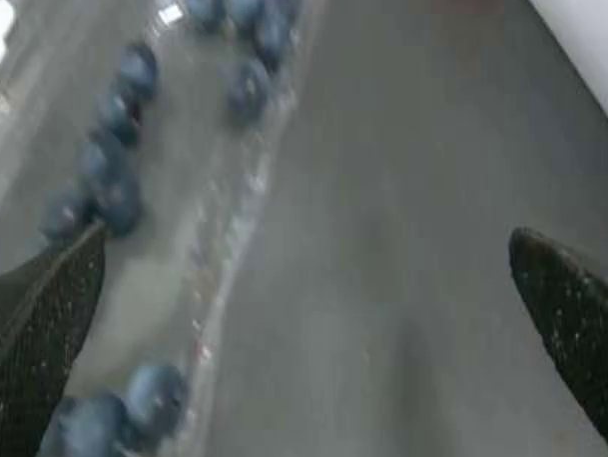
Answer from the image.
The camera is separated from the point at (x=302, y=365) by 164 mm.
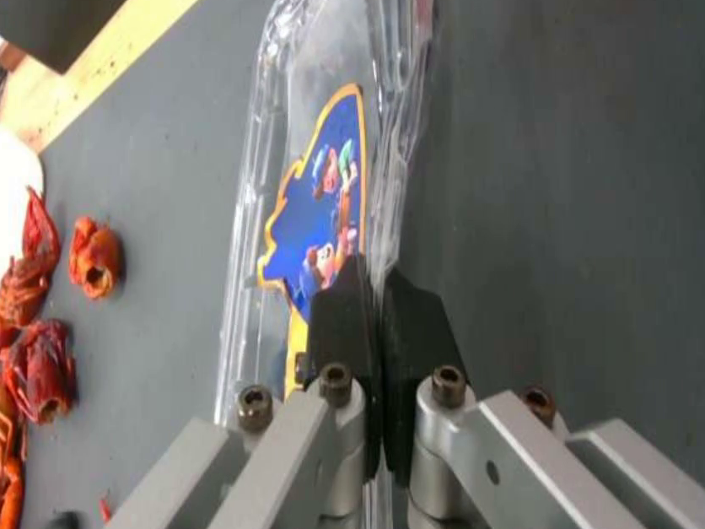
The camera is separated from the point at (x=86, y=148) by 367 mm.
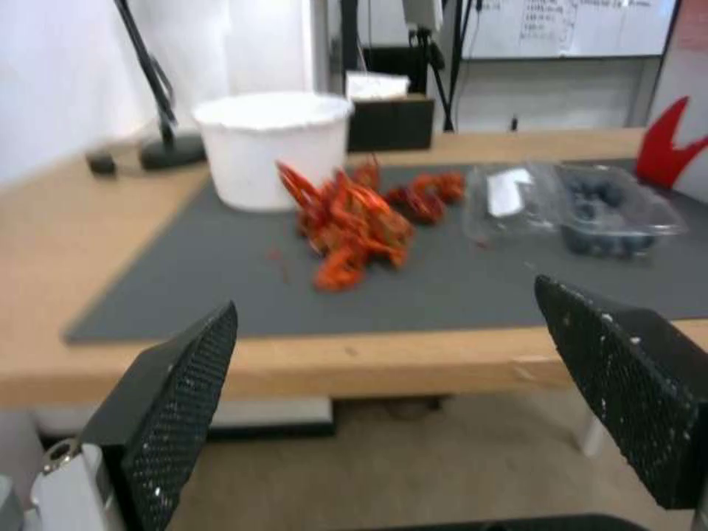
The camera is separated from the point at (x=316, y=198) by 457 mm.
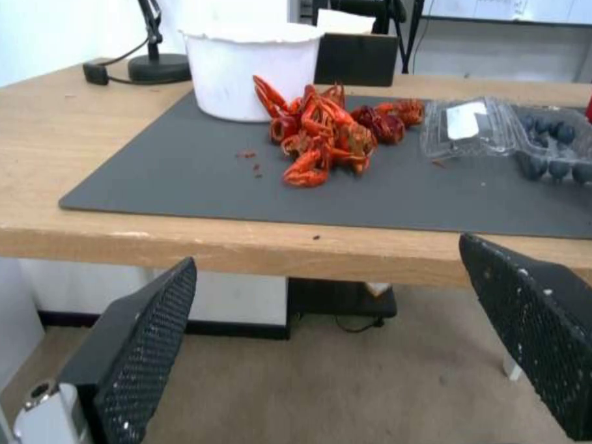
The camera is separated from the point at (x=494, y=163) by 380 mm.
